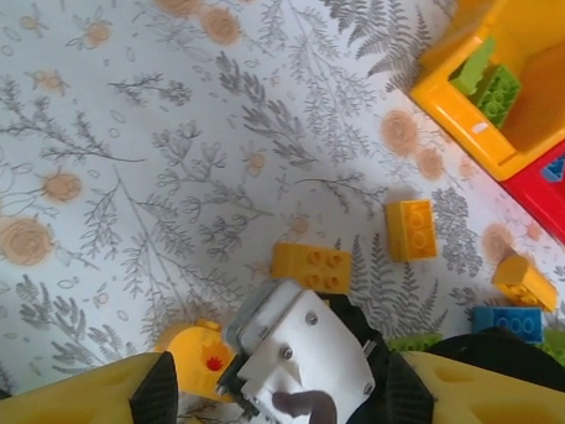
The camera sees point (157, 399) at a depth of 8.2 cm.
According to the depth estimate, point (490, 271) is 44.9 cm from the camera.
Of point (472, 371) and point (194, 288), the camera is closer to point (472, 371).
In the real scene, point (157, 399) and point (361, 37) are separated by 38.8 cm, point to point.
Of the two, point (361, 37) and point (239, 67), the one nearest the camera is point (239, 67).
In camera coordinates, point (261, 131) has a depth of 36.0 cm.
